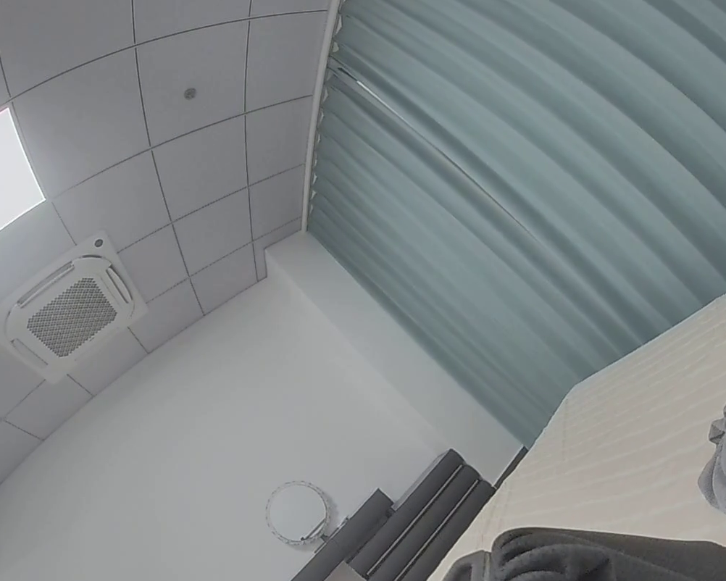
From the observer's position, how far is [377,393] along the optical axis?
3.215 metres

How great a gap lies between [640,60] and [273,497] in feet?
11.451

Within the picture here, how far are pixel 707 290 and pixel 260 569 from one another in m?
3.423

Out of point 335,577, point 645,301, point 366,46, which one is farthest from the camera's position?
point 335,577

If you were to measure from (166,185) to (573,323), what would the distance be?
259.8 cm

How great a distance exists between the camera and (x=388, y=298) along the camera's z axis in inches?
129.11

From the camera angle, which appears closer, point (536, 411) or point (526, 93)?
point (526, 93)

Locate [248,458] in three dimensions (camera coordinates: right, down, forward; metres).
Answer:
(-0.996, 1.302, 2.943)

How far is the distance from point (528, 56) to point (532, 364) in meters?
1.816

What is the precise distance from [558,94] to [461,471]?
2.640m

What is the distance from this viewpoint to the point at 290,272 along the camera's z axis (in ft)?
11.514

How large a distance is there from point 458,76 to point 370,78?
0.665 m

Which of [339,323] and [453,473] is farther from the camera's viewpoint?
[339,323]

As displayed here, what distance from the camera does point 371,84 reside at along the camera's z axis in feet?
7.366

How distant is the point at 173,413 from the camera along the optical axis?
3.092m

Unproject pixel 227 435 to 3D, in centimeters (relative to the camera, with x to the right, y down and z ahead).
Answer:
(-117.6, 113.1, 303.3)

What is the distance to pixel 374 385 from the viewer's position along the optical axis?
126.41 inches

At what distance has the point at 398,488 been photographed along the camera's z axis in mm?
2866

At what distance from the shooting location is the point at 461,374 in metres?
2.999

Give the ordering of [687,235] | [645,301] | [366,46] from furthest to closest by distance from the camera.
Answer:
[366,46]
[645,301]
[687,235]

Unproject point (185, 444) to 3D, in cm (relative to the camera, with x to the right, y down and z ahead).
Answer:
(-153.1, 117.7, 296.1)

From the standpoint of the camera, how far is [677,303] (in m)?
1.309

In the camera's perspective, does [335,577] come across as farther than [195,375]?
No
